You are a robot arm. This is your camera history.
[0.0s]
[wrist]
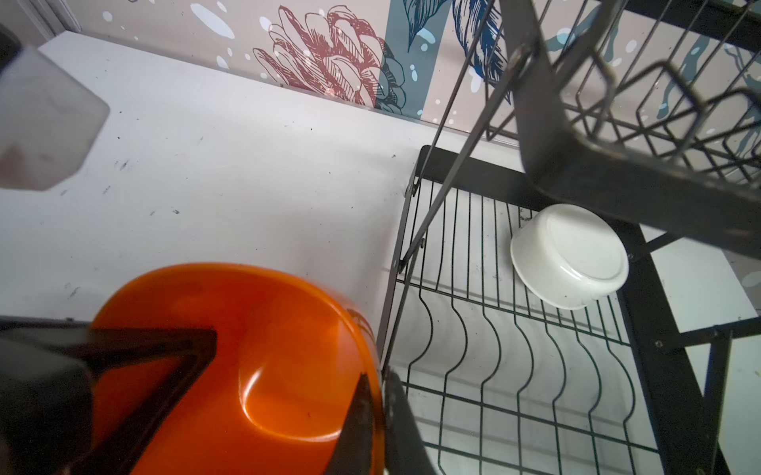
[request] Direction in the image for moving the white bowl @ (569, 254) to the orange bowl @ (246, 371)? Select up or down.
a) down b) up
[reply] a
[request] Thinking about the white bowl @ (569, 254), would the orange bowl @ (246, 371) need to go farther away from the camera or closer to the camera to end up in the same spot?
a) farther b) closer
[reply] a
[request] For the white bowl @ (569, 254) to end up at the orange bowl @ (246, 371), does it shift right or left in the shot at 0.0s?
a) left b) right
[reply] a
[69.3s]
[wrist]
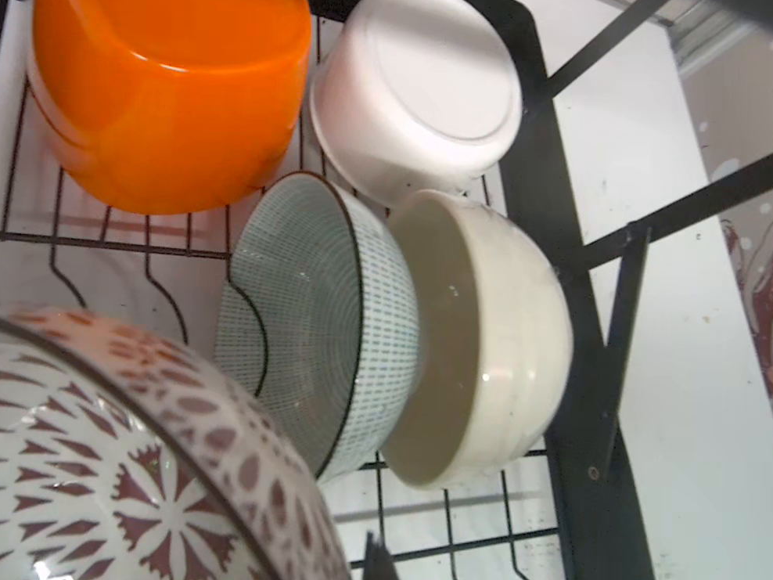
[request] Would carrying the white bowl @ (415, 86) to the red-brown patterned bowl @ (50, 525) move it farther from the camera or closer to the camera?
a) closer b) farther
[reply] a
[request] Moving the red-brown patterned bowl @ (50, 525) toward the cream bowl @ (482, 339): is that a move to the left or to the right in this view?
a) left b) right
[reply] b
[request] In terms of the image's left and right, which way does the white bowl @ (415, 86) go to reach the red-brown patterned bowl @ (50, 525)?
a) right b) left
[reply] b
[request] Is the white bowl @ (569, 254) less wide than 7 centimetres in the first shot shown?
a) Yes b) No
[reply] b
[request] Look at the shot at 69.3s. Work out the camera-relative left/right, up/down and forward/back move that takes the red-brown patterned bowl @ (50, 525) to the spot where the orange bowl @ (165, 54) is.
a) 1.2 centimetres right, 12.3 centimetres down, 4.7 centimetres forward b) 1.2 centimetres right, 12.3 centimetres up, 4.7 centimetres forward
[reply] b
